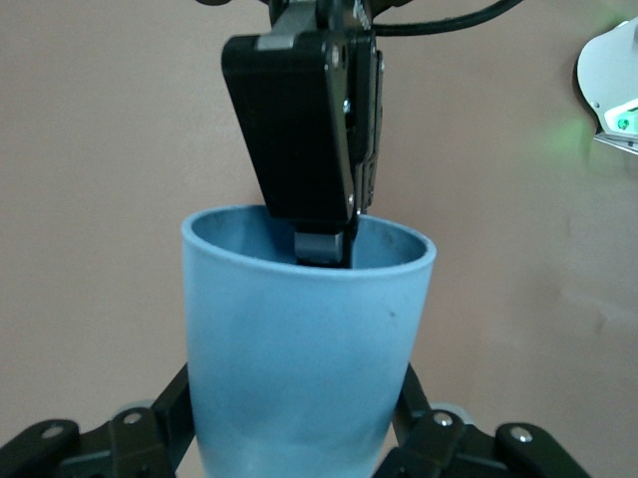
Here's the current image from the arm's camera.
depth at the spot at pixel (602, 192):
58 cm
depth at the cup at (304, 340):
9 cm
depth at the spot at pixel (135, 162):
45 cm
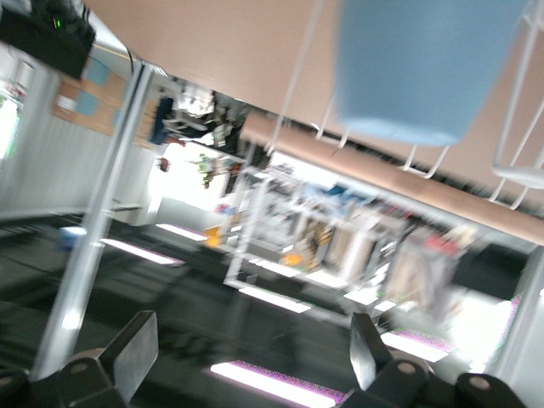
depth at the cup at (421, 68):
14 cm
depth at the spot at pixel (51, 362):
83 cm
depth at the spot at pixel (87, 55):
74 cm
